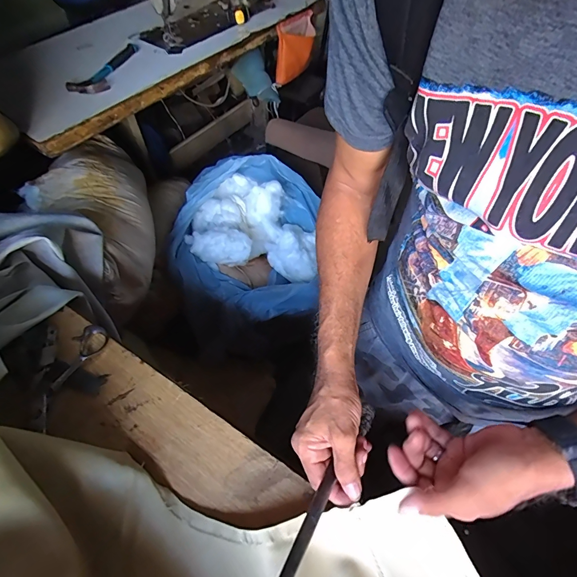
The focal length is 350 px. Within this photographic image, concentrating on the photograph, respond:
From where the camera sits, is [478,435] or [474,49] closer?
[474,49]

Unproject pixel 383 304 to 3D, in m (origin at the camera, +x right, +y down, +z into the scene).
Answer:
(0.130, 0.022, 0.474)

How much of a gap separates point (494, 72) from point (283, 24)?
52.63 inches

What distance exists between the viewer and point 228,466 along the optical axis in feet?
1.329

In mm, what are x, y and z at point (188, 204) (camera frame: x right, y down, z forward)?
(-287, -241, 998)

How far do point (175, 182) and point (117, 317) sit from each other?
741mm

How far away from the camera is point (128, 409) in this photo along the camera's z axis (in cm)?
44.2

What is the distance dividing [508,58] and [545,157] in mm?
57

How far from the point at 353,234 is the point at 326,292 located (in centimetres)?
7.6

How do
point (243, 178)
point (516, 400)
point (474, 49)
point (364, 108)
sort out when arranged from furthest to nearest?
point (243, 178) > point (516, 400) > point (364, 108) > point (474, 49)

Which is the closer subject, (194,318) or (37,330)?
(37,330)

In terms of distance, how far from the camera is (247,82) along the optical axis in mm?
1304

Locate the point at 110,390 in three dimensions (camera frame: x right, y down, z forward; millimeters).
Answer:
(-232, 133, 453)

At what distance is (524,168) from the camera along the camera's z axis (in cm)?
20.8

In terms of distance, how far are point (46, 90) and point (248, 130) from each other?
1.194 metres

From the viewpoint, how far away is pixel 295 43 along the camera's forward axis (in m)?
1.282

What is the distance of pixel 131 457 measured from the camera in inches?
15.94

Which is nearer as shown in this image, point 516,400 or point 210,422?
point 516,400

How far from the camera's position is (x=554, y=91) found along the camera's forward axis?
7.11 inches

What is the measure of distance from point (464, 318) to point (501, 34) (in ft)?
0.671

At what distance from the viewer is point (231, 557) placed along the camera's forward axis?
34.7 cm

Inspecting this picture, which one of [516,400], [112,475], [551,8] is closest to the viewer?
[551,8]

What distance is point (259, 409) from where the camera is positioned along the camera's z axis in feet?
3.818
